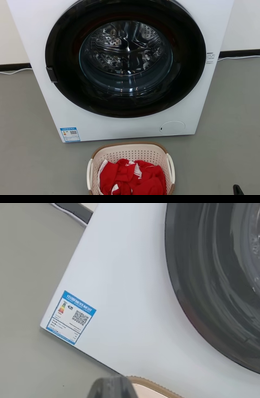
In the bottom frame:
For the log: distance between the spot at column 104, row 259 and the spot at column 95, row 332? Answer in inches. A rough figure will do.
6

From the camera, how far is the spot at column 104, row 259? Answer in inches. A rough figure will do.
20

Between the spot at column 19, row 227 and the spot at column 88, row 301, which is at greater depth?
spot at column 19, row 227

